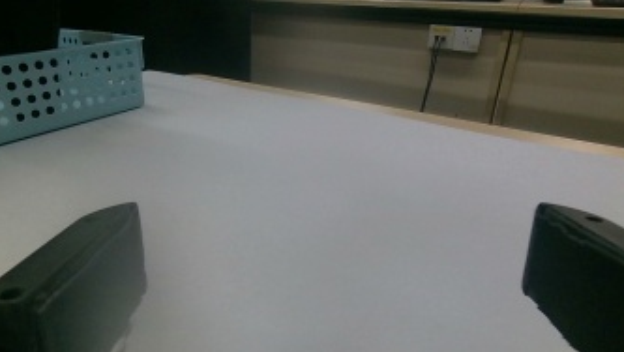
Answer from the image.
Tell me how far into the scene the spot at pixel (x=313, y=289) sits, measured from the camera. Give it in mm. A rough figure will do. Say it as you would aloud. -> Two hundred nineteen millimetres.
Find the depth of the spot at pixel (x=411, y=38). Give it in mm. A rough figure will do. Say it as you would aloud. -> One thousand five hundred sixteen millimetres.
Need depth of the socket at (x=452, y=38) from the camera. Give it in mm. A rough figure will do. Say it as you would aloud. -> One thousand four hundred forty millimetres.
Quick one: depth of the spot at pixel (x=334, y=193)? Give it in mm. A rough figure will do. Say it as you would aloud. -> Three hundred sixteen millimetres.
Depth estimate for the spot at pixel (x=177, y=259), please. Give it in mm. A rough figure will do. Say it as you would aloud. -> Two hundred thirty-nine millimetres.
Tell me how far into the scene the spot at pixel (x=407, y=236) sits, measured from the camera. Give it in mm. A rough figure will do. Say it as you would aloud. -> Two hundred sixty-five millimetres.
